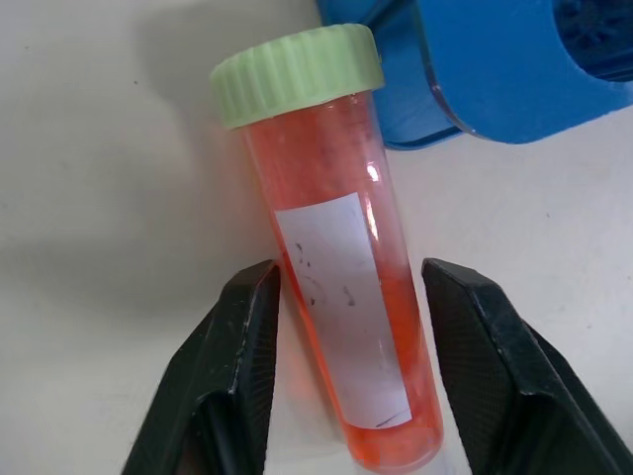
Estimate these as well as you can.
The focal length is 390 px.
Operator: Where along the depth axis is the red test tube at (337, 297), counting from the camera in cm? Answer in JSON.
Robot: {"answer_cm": 9.1}
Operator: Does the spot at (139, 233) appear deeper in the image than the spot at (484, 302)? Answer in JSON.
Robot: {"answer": true}
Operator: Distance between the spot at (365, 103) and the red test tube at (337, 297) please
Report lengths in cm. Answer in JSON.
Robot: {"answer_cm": 4.4}
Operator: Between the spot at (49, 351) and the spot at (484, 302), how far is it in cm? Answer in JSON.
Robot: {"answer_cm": 10.5}
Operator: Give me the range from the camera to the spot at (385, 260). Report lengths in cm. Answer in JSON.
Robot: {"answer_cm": 9.1}
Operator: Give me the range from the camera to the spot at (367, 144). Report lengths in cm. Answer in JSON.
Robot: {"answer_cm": 8.4}
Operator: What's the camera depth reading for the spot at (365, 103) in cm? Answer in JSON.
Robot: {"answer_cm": 8.2}
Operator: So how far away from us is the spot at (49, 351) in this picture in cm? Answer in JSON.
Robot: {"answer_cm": 9.9}
